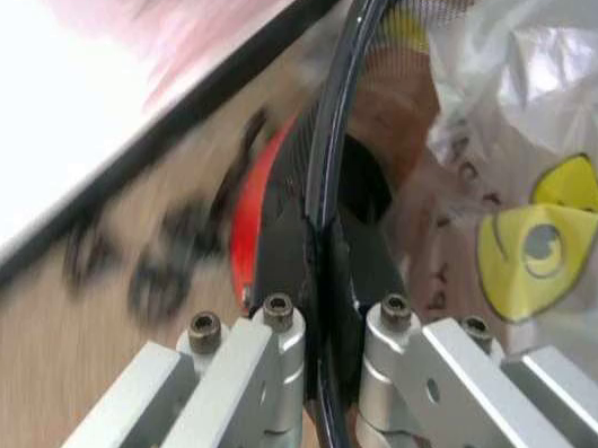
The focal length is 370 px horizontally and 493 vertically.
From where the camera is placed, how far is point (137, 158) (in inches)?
15.20

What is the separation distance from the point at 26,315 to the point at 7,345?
0.094 feet

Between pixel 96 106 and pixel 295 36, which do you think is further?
pixel 295 36

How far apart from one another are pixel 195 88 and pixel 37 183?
16.4cm

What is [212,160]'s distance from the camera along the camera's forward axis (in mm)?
436

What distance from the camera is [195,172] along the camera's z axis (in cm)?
43.0

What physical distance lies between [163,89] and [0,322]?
259mm

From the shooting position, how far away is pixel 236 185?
43.7cm

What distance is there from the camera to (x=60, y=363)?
1.225ft

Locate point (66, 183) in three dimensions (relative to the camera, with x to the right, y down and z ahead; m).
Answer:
(-0.220, -0.029, 0.333)

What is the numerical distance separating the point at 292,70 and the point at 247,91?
62mm

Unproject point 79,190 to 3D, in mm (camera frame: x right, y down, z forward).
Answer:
(-218, -25, 352)

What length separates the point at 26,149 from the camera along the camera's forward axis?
281mm

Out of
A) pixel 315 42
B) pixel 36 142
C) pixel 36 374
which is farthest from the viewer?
pixel 315 42

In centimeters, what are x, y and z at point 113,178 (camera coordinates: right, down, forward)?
(-19.8, -3.6, 37.9)

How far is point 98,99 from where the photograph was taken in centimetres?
30.4

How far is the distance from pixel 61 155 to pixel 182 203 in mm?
136

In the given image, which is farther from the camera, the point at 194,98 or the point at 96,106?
the point at 194,98

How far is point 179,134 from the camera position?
16.45 inches

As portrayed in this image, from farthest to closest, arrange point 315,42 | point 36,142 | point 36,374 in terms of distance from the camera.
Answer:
point 315,42 > point 36,374 > point 36,142

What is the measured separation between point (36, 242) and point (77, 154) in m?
0.093

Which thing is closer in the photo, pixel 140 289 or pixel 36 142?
pixel 36 142

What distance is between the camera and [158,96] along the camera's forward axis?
35.3 centimetres
